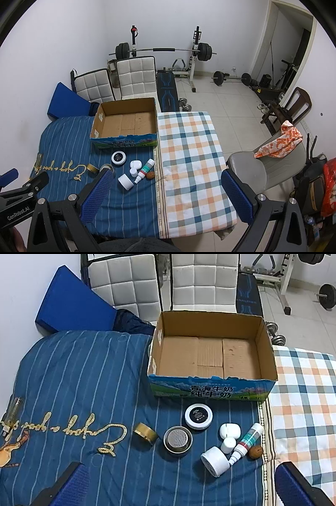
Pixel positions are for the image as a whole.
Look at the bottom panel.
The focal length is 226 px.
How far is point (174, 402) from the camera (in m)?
0.622
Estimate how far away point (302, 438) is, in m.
0.556
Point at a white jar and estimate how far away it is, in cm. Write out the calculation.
Location: (214, 461)
Edge pixels: (206, 468), (224, 454)
Apparent span = sqrt((224 - 206)^2 + (468 - 454)^2) = 23 px
Actual span ≈ 5.1 cm
Distance from the camera = focal length * actual span / apparent span = 226 * 5.1 / 23 = 50.1 cm
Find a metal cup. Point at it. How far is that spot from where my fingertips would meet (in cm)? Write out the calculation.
Where the fingertips would meet: at (180, 455), depth ≈ 13.1 cm
Metal cup: at (178, 439), depth ≈ 52.9 cm
Forward = object depth - fingertip depth = 52.9 - 13.1 = 39.8 cm
Right of the fingertips ≈ -0.6 cm
Down from the fingertips ≈ 6.6 cm
Total distance = sqrt(forward^2 + right^2 + down^2) = sqrt(39.8^2 + (-0.6)^2 + 6.6^2) = 40.3 cm
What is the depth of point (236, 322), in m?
0.672
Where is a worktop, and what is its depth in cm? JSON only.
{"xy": [114, 500], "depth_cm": 48.9}
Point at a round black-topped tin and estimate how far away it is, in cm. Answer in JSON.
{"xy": [198, 416], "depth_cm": 57.7}
